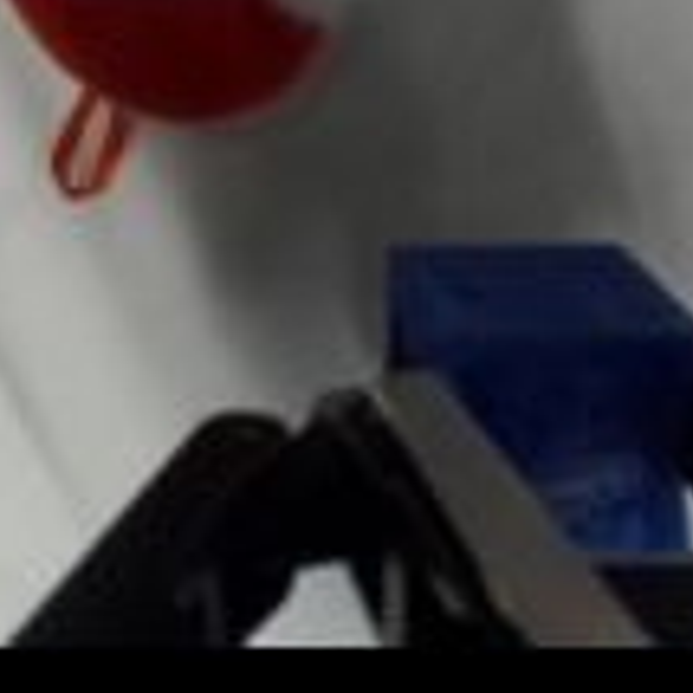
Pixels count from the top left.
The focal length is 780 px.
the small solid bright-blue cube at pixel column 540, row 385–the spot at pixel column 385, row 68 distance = 3.9 inches.
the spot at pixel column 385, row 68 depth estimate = 7.5 inches.
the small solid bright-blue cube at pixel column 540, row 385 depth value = 5.2 inches.
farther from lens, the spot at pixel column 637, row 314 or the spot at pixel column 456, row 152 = The spot at pixel column 456, row 152.
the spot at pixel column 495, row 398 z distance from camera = 5.2 inches.
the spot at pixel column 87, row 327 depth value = 8.6 inches.
